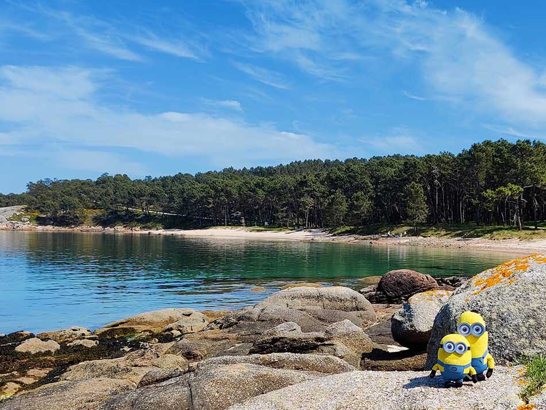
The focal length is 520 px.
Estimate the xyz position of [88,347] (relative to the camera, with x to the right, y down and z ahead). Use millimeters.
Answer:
(-8678, 6783, 24703)

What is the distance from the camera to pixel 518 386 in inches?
240

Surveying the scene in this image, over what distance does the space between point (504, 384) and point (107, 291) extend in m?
43.0

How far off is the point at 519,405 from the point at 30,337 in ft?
85.7

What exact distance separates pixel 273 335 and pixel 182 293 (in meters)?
27.6

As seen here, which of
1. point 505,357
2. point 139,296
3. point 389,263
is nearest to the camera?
point 505,357

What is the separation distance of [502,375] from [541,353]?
5.62 ft

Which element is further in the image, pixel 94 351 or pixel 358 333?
pixel 94 351

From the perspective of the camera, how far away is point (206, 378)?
10.4 m

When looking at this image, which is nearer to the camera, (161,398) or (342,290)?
(161,398)

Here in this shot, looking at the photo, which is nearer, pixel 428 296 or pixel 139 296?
pixel 428 296

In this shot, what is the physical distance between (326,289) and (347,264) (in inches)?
1539

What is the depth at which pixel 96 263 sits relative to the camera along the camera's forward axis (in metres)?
70.5

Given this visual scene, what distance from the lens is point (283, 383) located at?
396 inches

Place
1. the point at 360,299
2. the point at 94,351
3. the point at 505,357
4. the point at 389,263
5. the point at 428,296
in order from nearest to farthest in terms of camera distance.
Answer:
1. the point at 505,357
2. the point at 428,296
3. the point at 94,351
4. the point at 360,299
5. the point at 389,263

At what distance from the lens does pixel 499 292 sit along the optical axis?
885 cm

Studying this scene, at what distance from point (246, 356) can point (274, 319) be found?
11280mm

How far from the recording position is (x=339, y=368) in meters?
12.1

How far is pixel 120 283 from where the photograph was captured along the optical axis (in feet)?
165

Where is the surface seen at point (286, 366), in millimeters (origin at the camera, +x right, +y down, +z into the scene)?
(332, 3861, 12105)

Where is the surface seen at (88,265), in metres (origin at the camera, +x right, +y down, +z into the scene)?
(-23.76, 8.03, 68.22)

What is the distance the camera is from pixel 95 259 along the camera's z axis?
7798 centimetres

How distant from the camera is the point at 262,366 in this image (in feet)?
37.5
